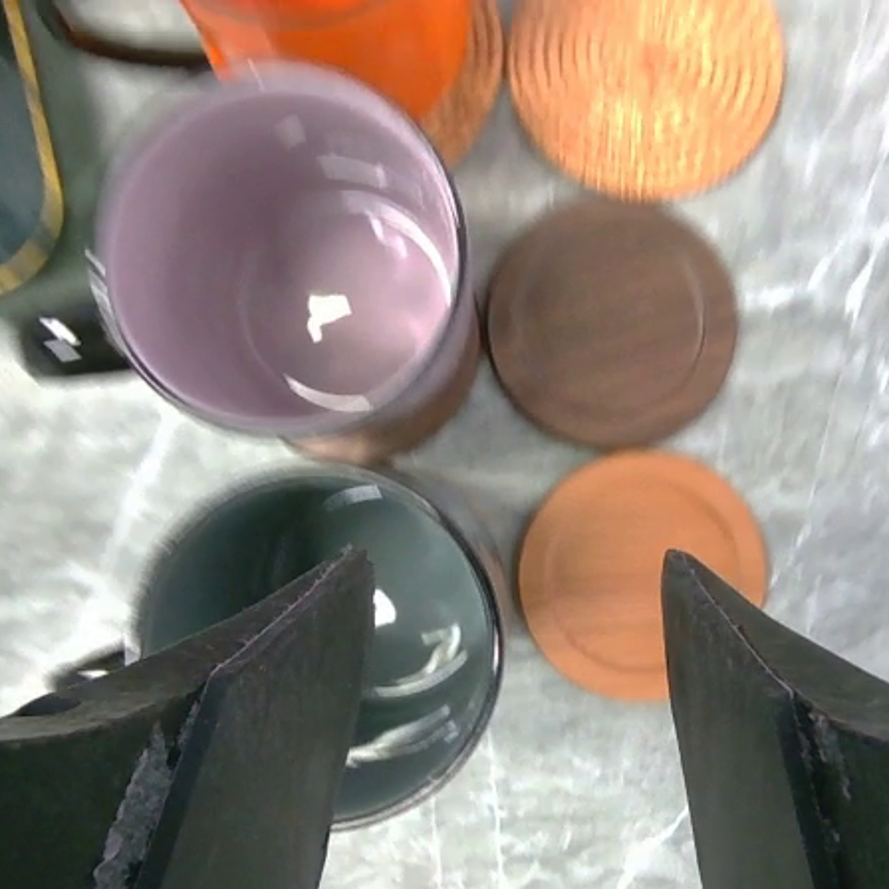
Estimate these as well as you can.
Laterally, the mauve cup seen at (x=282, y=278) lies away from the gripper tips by 84 millimetres to the left.
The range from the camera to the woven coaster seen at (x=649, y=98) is 276 millimetres.
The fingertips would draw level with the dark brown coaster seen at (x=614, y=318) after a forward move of 138 millimetres.
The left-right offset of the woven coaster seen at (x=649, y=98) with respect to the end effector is 42 millimetres to the right.
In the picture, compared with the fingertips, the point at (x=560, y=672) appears lower.
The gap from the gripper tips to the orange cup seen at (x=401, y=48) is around 157 millimetres.
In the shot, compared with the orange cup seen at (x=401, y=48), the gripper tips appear lower.
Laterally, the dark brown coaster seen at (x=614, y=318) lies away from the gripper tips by 29 millimetres to the right.
